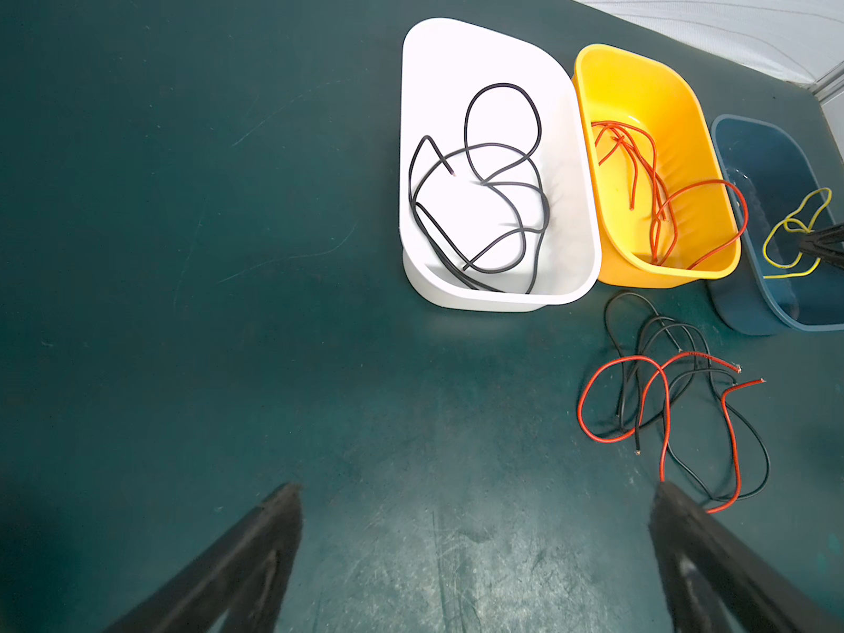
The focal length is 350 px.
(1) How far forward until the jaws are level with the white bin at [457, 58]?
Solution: 33.6 cm from the fingertips.
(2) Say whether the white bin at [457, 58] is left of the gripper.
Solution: yes
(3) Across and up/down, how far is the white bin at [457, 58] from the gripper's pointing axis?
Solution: It's 1.1 cm left and 13.4 cm up.
